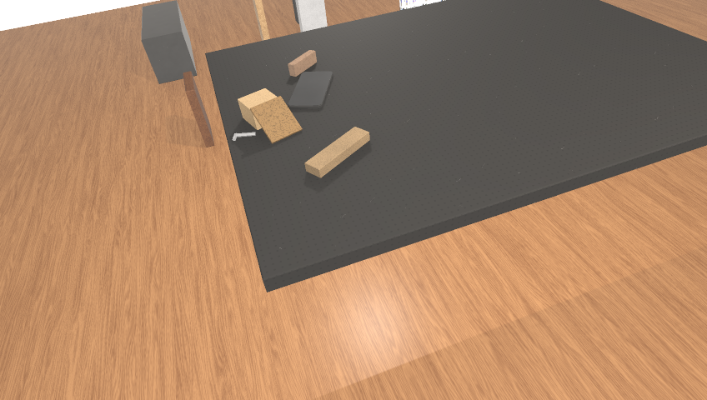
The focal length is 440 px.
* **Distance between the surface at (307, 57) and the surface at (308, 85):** 105 millimetres
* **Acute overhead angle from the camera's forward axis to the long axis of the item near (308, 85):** 12 deg
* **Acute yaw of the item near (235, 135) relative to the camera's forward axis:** 86 deg
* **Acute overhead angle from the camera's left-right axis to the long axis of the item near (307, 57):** 57 deg
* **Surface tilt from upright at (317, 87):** 90 deg
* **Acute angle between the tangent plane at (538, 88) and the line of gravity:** 90 deg
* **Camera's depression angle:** 42 deg
